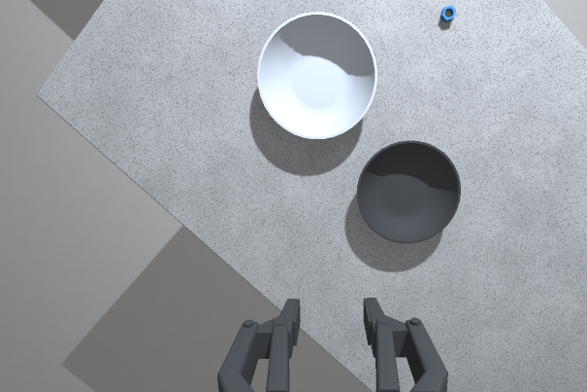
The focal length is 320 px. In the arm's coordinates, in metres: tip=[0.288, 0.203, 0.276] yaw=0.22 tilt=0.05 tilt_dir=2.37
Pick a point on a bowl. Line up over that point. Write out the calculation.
Bowl: at (408, 192)
Spot straight below the gripper: (336, 214)
Offset right in the picture ≈ 0.104 m
Offset up in the picture ≈ 0.032 m
Picture right, in the arm's axes = (cos(yaw), sin(yaw)) = (cos(0.22), sin(0.22)) = (0.976, 0.218)
Picture up, in the arm's axes = (-sin(yaw), cos(yaw)) = (-0.218, 0.976)
Move = offset right * picture right + offset up * picture up = 0.104 * (0.976, 0.218) + 0.032 * (-0.218, 0.976) = (0.095, 0.054) m
New position = tip + move = (0.288, 0.203) + (0.095, 0.054) = (0.383, 0.257) m
Distance to move = sqrt(0.095^2 + 0.054^2) = 0.109 m
Lined up before moving (within 0.02 m)? 0.109 >= 0.02, so no
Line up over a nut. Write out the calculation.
Nut: at (451, 11)
Spot straight below the gripper: (336, 214)
Offset right in the picture ≈ 0.152 m
Offset up in the picture ≈ 0.265 m
Picture right, in the arm's axes = (cos(yaw), sin(yaw)) = (cos(0.22), sin(0.22)) = (0.976, 0.218)
Picture up, in the arm's axes = (-sin(yaw), cos(yaw)) = (-0.218, 0.976)
Move = offset right * picture right + offset up * picture up = 0.152 * (0.976, 0.218) + 0.265 * (-0.218, 0.976) = (0.091, 0.292) m
New position = tip + move = (0.288, 0.203) + (0.091, 0.292) = (0.379, 0.495) m
Distance to move = sqrt(0.091^2 + 0.292^2) = 0.306 m
Lined up before moving (within 0.02 m)? 0.306 >= 0.02, so no
